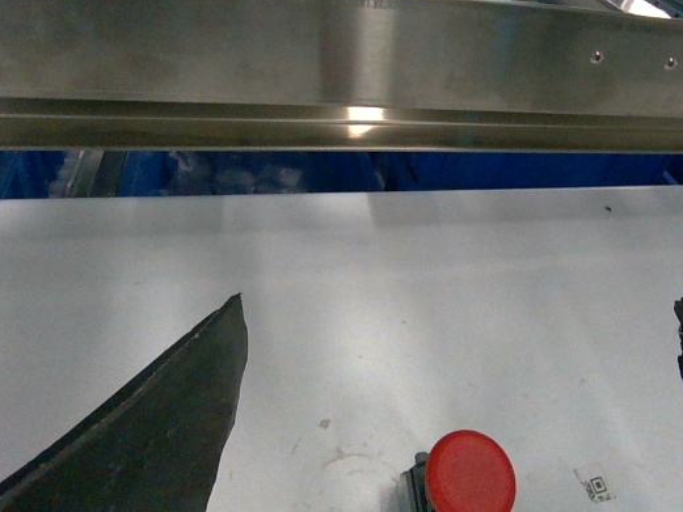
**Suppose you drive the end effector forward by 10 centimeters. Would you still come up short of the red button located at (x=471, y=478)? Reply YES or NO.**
NO.

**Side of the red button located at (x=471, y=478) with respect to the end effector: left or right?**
Right.

